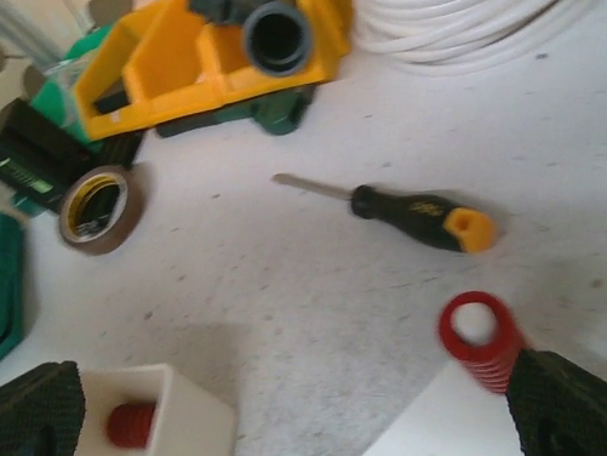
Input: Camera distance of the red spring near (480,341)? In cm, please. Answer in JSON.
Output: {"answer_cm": 18.4}
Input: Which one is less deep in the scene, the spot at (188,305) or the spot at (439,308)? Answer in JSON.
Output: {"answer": "spot at (439,308)"}
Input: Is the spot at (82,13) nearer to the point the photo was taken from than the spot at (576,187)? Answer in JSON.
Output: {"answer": false}
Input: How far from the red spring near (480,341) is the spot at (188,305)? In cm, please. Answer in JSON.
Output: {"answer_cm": 25.6}
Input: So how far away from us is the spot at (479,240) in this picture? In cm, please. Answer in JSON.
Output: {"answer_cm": 25.9}
